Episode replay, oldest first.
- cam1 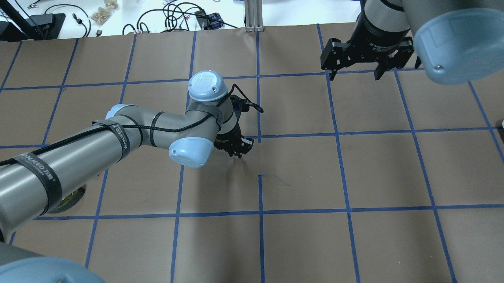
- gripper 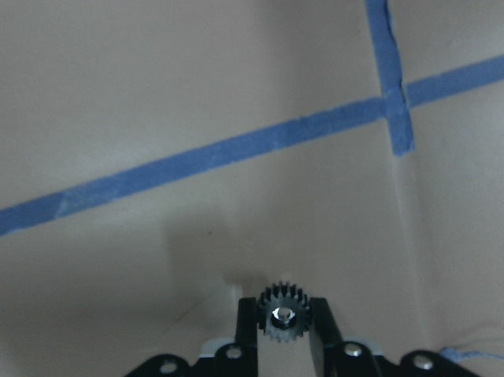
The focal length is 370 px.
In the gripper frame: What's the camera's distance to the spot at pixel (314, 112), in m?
Roughly 0.147 m from the viewpoint.
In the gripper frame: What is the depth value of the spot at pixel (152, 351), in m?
Close to 0.163 m.
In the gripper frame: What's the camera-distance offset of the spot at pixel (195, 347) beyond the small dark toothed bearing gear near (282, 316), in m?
About 0.025 m further away.
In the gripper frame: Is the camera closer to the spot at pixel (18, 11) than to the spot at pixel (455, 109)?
Yes.
